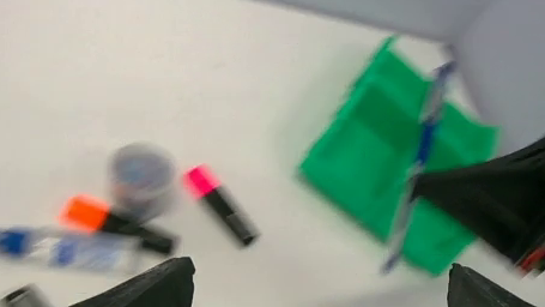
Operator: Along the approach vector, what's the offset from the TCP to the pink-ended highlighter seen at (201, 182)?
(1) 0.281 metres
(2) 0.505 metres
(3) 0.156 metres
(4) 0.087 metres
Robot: (1) 0.281 metres
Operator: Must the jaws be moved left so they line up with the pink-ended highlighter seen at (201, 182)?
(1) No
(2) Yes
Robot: (2) Yes
